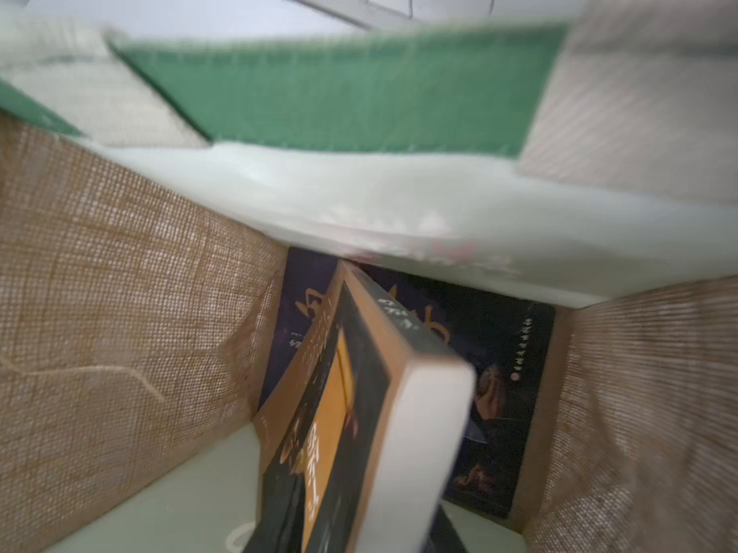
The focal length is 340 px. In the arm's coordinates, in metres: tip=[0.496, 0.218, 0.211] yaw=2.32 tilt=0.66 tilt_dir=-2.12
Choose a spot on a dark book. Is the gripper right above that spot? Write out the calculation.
Dark book: at (500, 388)
Spot straight below the gripper: (355, 491)
Error right in the picture ≈ 0.073 m
Error up in the picture ≈ 0.017 m
Picture right, in the arm's axes = (cos(yaw), sin(yaw)) = (cos(2.32), sin(2.32)) = (-0.681, 0.732)
Picture up, in the arm's axes = (-sin(yaw), cos(yaw)) = (-0.732, -0.681)
Move = error right · picture right + error up · picture up = 0.073 · (-0.681, 0.732) + 0.017 · (-0.732, -0.681) = (-0.062, 0.042) m
Target = tip + move = (0.496, 0.218) + (-0.062, 0.042) = (0.434, 0.260) m
Distance to move = √((-0.062)² + 0.042²) = 0.075 m
Lined up (within 0.02 m)? 0.075 ≥ 0.02, so no
